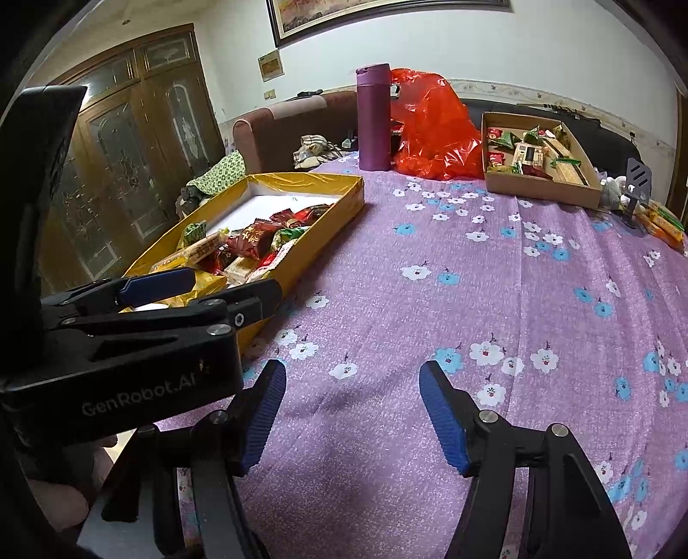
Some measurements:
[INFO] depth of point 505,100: 1.069 metres
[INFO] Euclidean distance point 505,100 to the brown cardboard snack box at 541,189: 1.444 metres
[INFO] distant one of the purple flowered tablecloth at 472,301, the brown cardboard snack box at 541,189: The brown cardboard snack box
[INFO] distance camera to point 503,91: 1.032 metres
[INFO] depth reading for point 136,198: 2.015 metres
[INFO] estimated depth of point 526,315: 0.190 metres
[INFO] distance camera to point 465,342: 0.185 metres
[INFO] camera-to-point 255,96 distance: 2.024 metres
